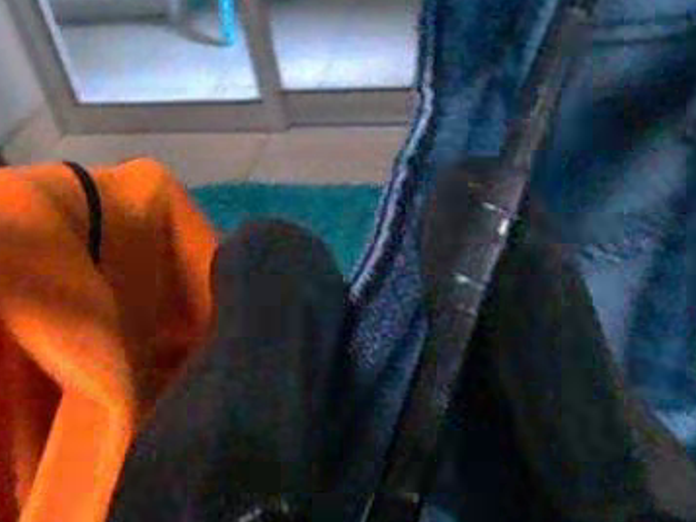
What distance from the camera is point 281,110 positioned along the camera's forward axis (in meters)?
1.402

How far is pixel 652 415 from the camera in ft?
0.229

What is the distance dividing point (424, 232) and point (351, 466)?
0.027m

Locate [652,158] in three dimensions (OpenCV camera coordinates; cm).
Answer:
(4.8, -1.6, 12.6)

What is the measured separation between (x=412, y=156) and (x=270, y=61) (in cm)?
128.5

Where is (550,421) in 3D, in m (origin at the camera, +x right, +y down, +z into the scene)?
(0.016, 0.013, 0.065)

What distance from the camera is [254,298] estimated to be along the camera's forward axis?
7.9 cm

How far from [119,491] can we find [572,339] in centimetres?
4.0

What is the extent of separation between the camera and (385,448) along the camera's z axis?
0.264 ft

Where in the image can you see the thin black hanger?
(546, 86)

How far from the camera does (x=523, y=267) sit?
7.6cm

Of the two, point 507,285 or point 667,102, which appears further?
point 667,102

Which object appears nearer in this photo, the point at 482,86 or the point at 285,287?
the point at 285,287

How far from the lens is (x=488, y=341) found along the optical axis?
73 millimetres

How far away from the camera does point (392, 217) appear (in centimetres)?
11.3

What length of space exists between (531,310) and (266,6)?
4.332ft

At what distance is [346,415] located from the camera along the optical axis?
0.265 ft

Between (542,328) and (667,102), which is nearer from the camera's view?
(542,328)
